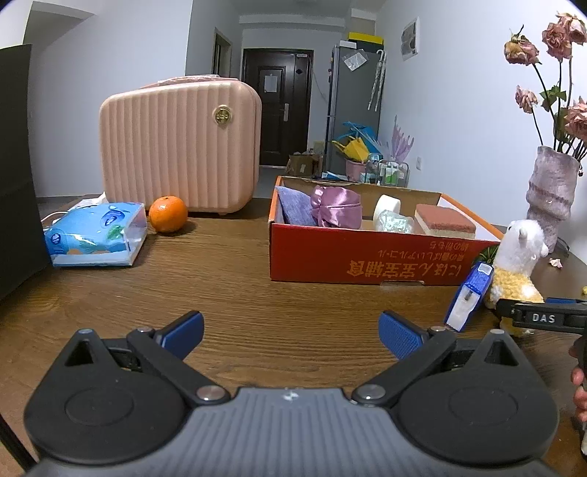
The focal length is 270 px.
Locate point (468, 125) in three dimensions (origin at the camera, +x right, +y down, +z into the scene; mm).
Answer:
(879, -599, 1069)

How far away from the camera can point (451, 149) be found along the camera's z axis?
1.260 meters

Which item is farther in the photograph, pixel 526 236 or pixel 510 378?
pixel 526 236

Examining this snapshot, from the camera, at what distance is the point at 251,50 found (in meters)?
3.763

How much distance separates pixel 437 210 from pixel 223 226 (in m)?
0.335

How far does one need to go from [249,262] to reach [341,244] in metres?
0.123

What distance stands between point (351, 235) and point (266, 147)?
4.661m

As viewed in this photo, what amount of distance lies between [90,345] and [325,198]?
0.988ft

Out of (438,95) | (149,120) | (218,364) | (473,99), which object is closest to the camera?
(218,364)

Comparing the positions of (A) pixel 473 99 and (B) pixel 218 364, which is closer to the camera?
(B) pixel 218 364

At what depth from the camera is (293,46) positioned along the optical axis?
3.693m

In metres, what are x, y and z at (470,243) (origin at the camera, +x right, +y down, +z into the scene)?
(0.217, -0.003, 0.283)

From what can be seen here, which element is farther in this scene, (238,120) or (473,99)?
(473,99)

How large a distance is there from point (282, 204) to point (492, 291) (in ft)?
0.964

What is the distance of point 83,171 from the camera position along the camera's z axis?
2515 mm

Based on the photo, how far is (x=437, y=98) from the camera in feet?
4.498

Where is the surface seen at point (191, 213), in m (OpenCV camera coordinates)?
(-0.186, -0.059, 0.480)

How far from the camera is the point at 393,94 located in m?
2.160

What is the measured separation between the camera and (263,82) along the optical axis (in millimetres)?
4047

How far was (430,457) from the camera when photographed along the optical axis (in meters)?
0.035

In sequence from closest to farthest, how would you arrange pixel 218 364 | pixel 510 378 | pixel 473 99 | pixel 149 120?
pixel 510 378 → pixel 218 364 → pixel 149 120 → pixel 473 99

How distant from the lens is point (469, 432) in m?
0.038

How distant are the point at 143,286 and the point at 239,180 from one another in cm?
23.3
